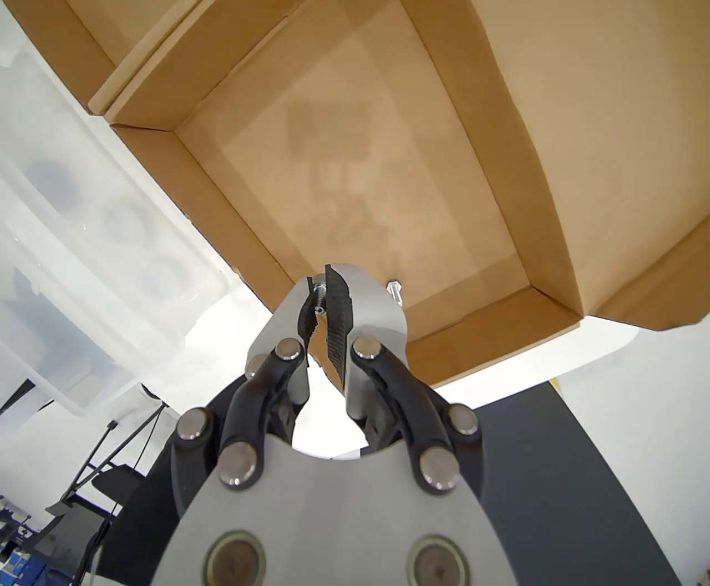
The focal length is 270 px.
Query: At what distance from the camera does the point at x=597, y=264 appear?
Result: 7.3 inches
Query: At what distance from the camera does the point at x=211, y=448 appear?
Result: 2.6 inches
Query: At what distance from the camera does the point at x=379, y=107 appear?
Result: 8.1 inches
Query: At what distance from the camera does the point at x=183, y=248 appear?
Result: 10.8 inches
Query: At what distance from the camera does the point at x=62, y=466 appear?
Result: 77.7 inches
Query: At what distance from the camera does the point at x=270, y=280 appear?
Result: 9.6 inches
